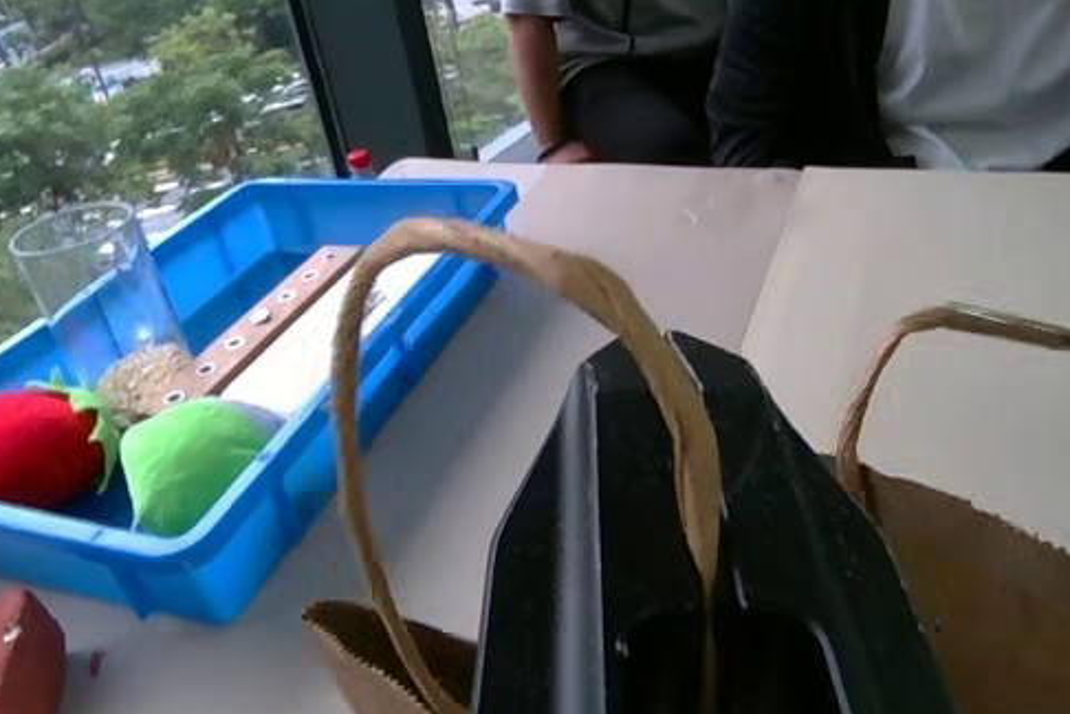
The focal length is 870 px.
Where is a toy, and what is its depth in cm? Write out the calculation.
Pixel: (190, 452)
Edges: (134, 508), (229, 401)
Apparent span = √((229 - 134)² + (508 - 401)²) = 143 px
Real span ≈ 6.1 cm
Distance = focal length · real span / apparent span = 870 · 6.1 / 143 = 37.1 cm
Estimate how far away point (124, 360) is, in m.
0.458
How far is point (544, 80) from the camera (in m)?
1.257
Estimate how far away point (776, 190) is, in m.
0.664
